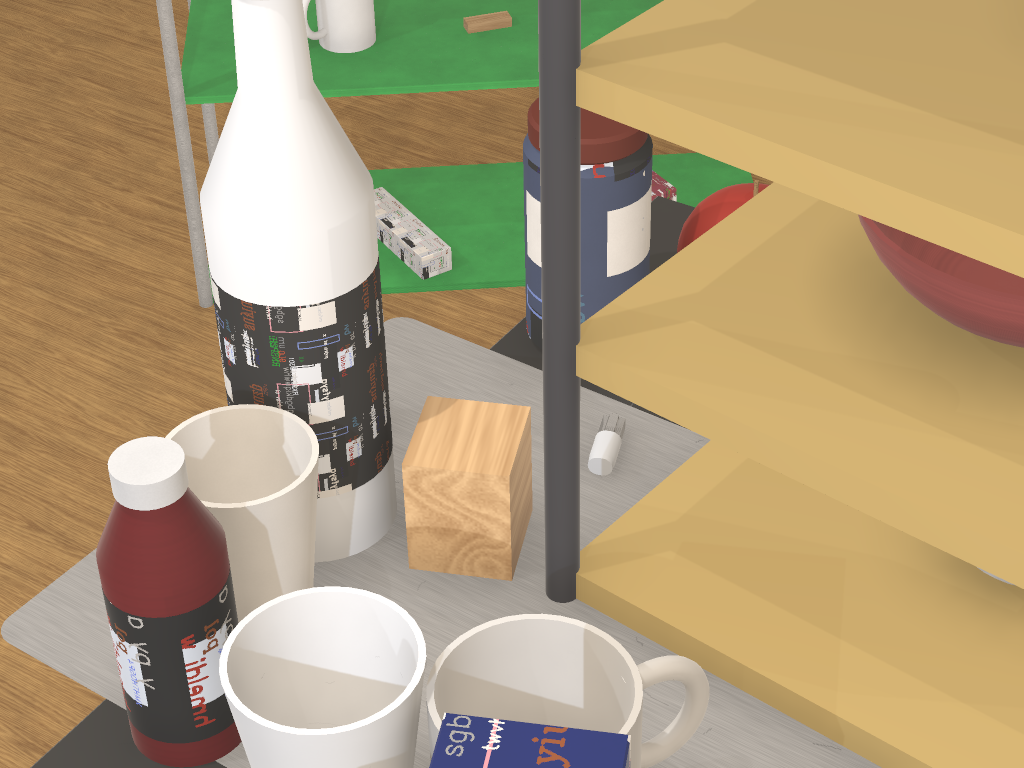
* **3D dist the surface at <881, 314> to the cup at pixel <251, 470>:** 29 centimeters
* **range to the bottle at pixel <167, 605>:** 77 centimeters
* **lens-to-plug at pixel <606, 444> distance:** 98 centimeters
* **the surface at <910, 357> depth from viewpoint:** 81 centimeters
